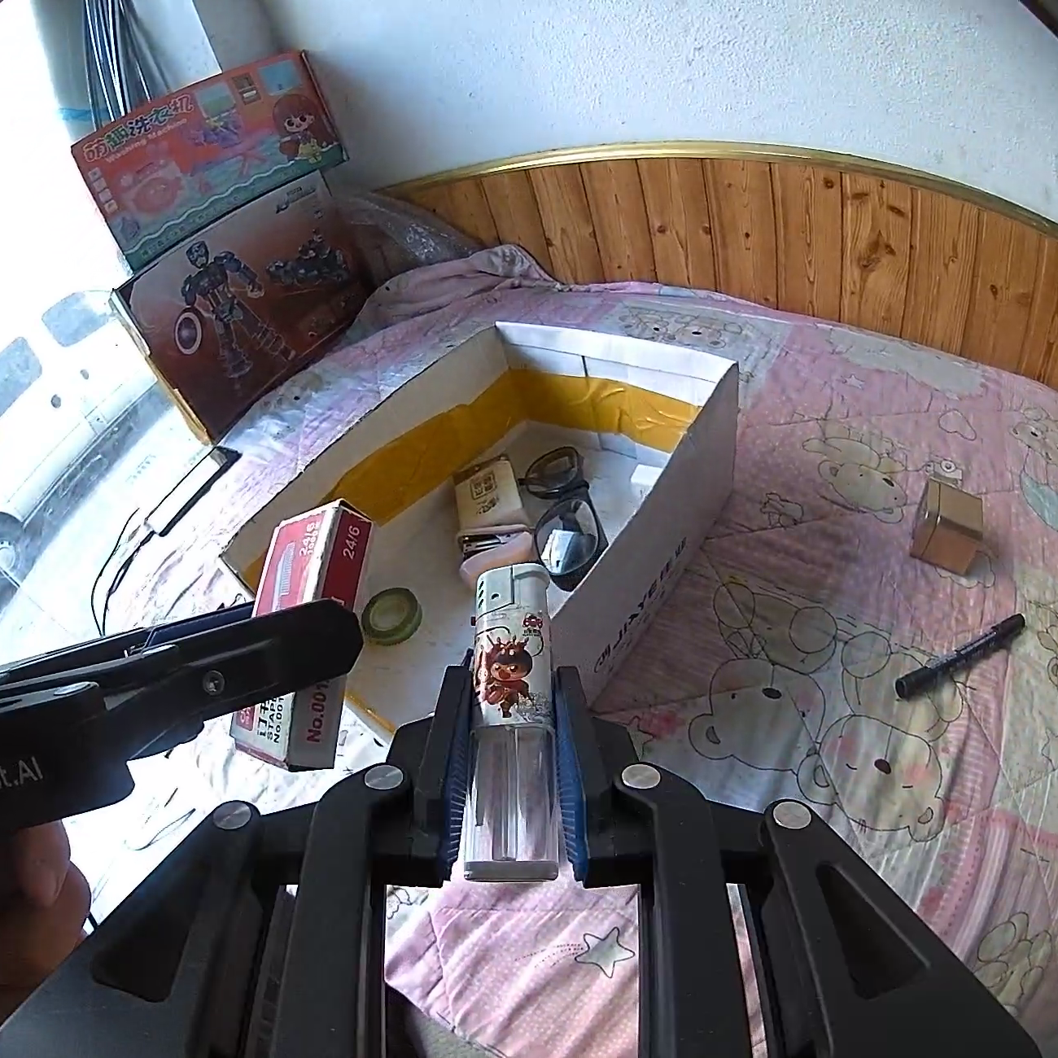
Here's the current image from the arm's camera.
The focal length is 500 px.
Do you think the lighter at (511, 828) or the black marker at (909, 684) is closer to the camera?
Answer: The nearer one is the lighter.
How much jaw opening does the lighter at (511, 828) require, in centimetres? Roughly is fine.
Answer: Close to 2 cm.
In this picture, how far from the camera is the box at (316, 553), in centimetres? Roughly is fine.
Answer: 13 cm from the camera.
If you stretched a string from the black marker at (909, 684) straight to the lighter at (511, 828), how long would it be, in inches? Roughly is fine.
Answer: Best guess: 11 in.
